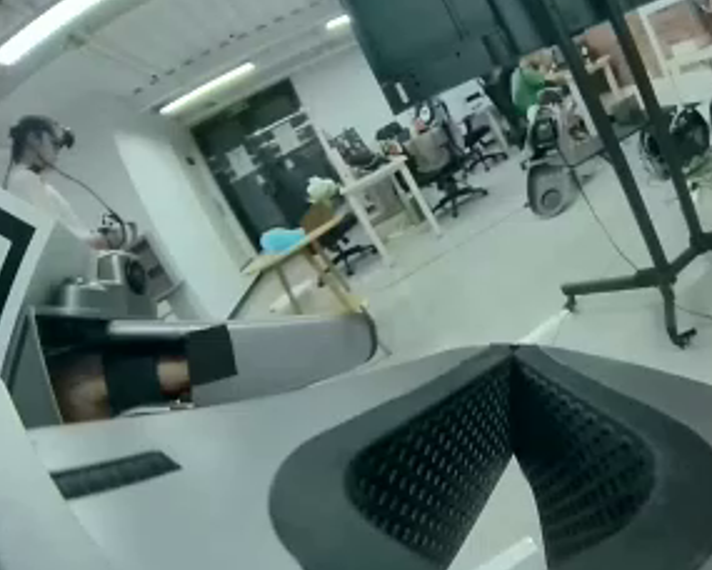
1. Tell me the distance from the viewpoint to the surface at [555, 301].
159 cm
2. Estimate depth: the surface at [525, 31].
90 cm
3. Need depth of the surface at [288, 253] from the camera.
197 cm
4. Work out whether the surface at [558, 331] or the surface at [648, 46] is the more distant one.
the surface at [648, 46]
